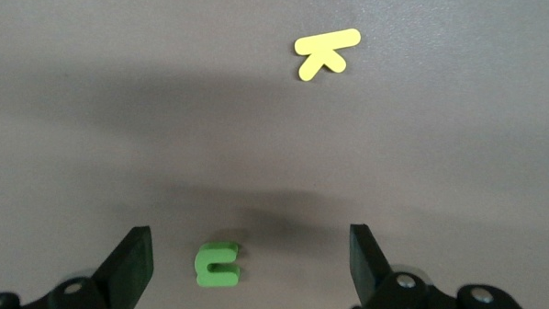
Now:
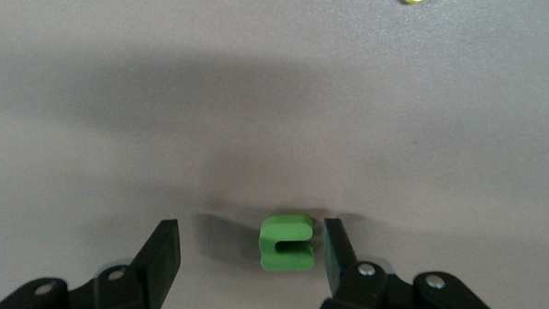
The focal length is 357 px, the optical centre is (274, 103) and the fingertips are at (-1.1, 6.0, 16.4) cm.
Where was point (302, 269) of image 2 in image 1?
[228, 286]
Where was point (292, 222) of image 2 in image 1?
[221, 247]
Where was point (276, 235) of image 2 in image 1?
[209, 258]
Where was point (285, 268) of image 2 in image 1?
[215, 284]
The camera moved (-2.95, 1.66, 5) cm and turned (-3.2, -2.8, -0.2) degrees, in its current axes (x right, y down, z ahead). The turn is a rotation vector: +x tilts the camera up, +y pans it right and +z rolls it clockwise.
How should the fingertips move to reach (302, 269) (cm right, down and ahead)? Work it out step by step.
Same point in image 1: (228, 286)
Lens distortion: small
With the camera's turn undone = (228, 286) rotated by (3.2, 2.8, 0.2) degrees = (246, 261)
Parallax in x = 246 - 302 = -56 px
Pixels from centre = 246 - 274 = -28 px
Depth = (focal length · move right - pixels from centre · move ahead) / parallax = (357 · (-2.95) - (-28) · 5) / (-56) = (-1053.15 - (-140)) / (-56) = -913.15 / (-56) = 16.3 cm
Right of the camera = (x - centre x) · depth / focal length = (302 - 274) · 16.3 / 357 = 1.3 cm
Down from the camera = (y - centre y) · depth / focal length = (269 - 103) · 16.3 / 357 = 7.6 cm
Offset = (right, down, depth) - fingertips = (1.3, 7.6, 16.3) - (-1.1, 6.0, 16.4) = (2.4, 1.6, -0.1) cm
If I closed now, would that point be between the fingertips? maybe
